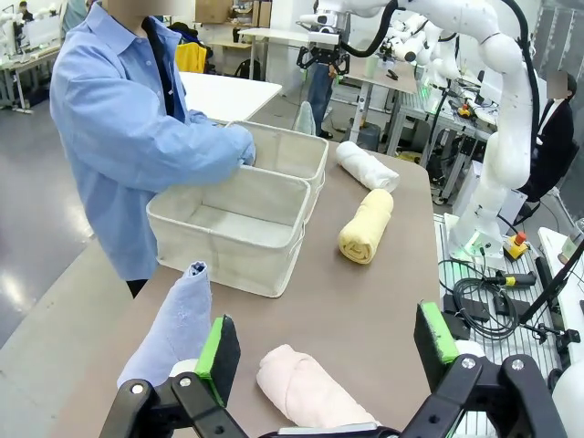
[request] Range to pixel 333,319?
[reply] 60.9 centimetres
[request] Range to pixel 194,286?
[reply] 40.9 centimetres
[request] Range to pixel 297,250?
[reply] 72.0 centimetres
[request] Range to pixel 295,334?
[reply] 57.6 centimetres
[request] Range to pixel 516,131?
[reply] 74.1 centimetres
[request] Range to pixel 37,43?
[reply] 275.2 centimetres
